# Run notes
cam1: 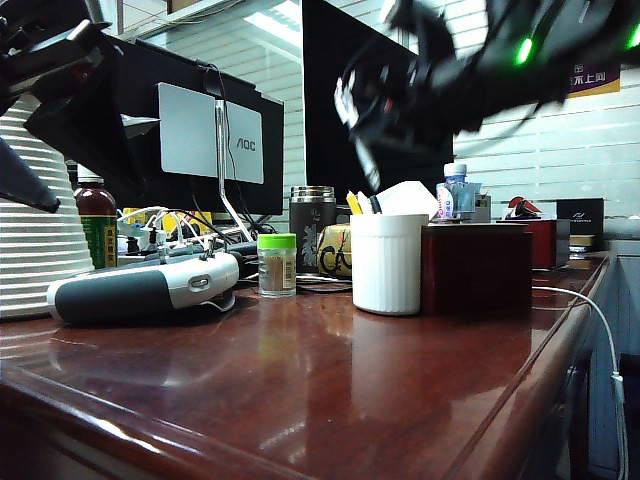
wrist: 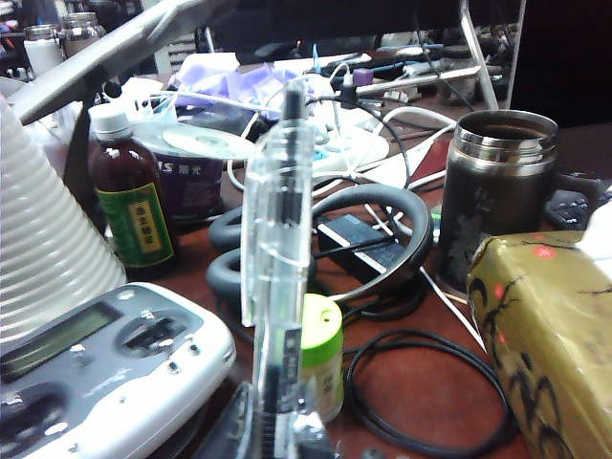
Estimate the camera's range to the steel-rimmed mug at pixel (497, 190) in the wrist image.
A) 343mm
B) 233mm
A
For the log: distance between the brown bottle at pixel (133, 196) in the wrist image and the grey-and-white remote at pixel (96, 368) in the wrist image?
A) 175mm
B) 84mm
A
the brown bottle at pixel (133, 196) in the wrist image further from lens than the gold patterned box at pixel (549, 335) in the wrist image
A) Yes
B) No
A
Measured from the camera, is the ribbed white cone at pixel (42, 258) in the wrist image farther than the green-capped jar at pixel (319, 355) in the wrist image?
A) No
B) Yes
B
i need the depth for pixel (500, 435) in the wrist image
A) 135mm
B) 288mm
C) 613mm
B
